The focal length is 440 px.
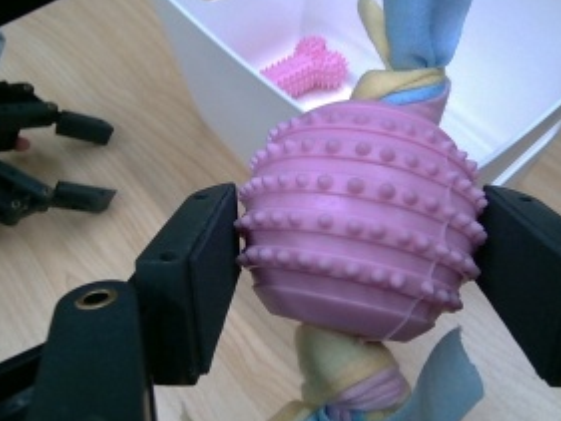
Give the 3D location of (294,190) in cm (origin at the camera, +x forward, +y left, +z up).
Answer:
(8.3, -0.3, 0.4)

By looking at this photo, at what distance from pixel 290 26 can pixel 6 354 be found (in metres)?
0.338

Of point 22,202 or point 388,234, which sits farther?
point 22,202

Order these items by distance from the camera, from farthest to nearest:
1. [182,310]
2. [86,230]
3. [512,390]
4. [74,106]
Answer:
[74,106] → [86,230] → [512,390] → [182,310]

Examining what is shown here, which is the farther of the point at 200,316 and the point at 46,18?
the point at 46,18

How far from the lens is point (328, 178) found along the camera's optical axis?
0.261 feet

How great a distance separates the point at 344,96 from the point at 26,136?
11.16 inches

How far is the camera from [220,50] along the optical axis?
218mm

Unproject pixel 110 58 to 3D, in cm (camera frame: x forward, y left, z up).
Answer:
(44.8, 16.8, 15.2)

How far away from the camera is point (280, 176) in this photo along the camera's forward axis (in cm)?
8.5

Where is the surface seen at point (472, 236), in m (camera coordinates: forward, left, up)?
(0.085, -0.039, -0.005)

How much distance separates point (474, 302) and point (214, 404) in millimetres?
179

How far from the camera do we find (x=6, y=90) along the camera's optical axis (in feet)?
1.101

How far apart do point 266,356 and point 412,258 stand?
22.4 cm

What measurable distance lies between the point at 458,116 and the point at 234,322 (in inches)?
9.36

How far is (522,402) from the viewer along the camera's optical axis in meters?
0.248

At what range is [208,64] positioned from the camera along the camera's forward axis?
25.4 cm

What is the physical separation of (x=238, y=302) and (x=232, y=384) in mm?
53

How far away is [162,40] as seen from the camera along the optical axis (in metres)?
0.453

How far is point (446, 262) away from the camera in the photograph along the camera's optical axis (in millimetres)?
79

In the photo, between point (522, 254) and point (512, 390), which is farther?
point (512, 390)

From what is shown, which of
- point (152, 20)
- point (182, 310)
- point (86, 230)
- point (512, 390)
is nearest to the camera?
point (182, 310)

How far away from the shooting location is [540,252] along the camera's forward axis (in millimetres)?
74
